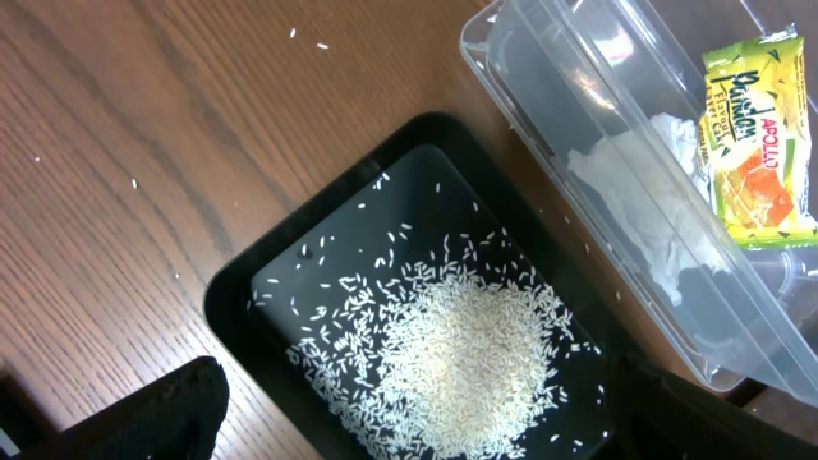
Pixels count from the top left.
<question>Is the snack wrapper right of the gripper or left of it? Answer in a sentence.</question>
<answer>I'd say right.</answer>
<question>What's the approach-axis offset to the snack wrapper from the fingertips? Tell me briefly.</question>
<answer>Estimated 19 cm.</answer>
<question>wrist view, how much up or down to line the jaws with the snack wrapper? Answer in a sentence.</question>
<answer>Go 2 cm up.</answer>
